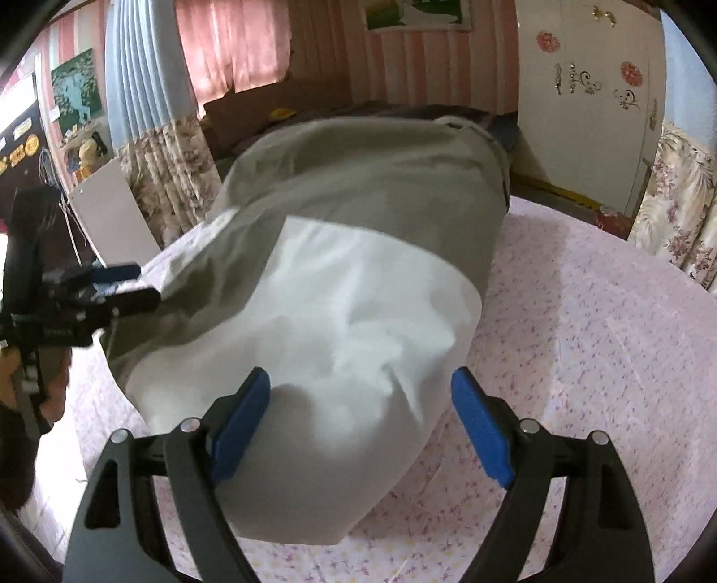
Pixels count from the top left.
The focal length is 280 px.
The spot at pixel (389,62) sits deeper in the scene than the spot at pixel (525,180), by 0.36 m.
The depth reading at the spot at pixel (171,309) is 0.16 m.
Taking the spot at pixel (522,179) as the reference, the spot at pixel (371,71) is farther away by 0.54 m.
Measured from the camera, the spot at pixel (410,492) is 0.14 m away.
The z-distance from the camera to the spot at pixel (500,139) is 1.42 m.
